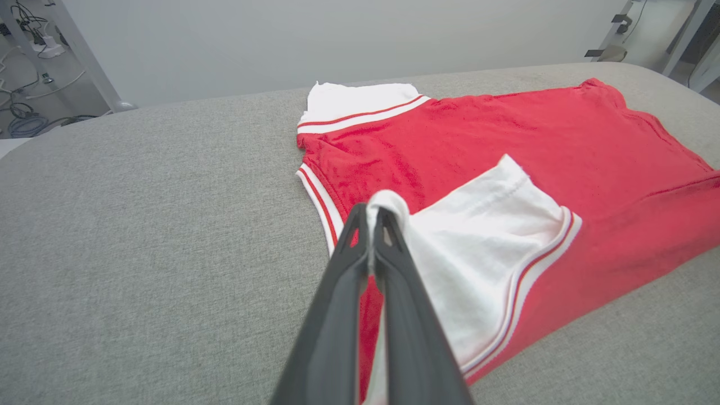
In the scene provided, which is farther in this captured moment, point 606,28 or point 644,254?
point 606,28

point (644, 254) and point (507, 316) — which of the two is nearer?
point (507, 316)

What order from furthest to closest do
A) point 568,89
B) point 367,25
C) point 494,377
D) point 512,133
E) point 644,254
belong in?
point 367,25 > point 568,89 > point 512,133 > point 644,254 > point 494,377

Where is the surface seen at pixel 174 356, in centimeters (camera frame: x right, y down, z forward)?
(-10.8, 9.6, 15.5)

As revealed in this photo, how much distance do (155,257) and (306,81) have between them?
0.501 m

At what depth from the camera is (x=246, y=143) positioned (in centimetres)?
27.4

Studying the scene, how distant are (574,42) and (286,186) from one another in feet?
2.887

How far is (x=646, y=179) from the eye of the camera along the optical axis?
262 mm

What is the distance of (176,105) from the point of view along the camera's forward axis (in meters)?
0.341

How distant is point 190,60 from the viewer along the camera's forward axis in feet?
1.676

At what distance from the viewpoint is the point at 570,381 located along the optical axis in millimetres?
159

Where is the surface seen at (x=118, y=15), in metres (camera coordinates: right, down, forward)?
(-0.398, -0.295, 0.430)

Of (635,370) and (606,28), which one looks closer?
(635,370)

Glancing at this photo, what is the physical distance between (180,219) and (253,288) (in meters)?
0.087

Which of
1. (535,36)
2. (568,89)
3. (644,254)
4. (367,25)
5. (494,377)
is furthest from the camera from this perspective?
(535,36)

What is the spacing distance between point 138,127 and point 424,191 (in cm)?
32.0

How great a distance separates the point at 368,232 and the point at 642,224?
28.2cm

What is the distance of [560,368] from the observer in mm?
163

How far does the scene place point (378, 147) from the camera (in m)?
0.268

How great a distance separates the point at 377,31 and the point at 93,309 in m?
0.599

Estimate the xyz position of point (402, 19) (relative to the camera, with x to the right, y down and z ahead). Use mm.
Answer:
(88, -353, 550)

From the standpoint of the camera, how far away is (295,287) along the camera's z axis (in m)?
0.183

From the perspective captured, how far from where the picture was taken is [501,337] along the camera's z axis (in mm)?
162
